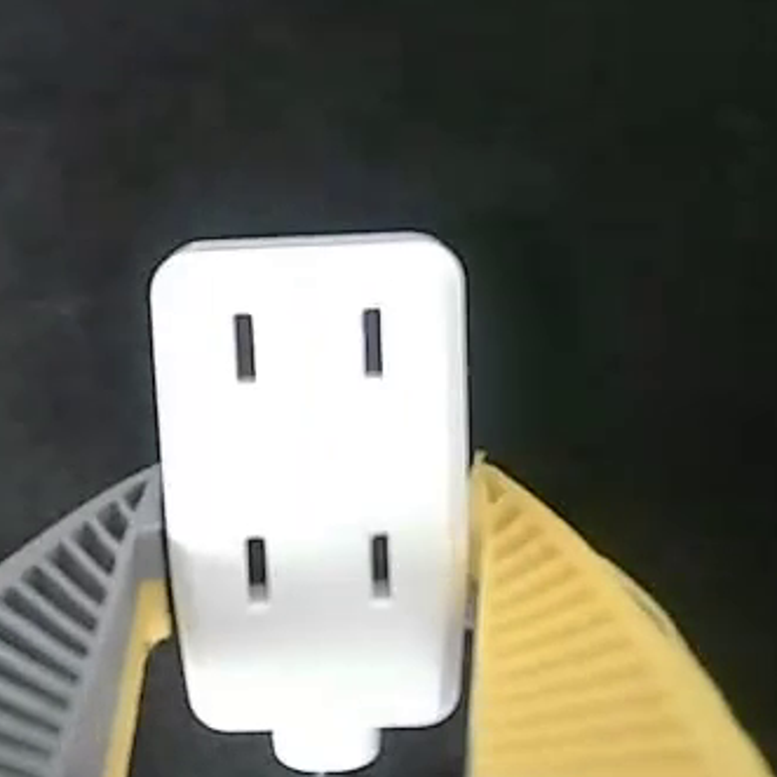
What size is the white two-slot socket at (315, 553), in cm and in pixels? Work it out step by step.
Physical size ≈ 5.8 cm
Edges: (305, 237), (322, 769)
Size in pixels = √((322 − 305)² + (769 − 237)²) = 532 px
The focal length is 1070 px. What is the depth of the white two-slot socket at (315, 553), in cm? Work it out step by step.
Distance = focal length × physical size / size in pixels = 1070 × 5.8 / 532 = 11.7 cm
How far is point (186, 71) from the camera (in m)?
0.119
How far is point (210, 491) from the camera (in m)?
0.111
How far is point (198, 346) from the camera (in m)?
0.108
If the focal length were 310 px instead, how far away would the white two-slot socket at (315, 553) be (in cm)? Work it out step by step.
Distance = focal length × physical size / size in pixels = 310 × 5.8 / 532 = 3.4 cm
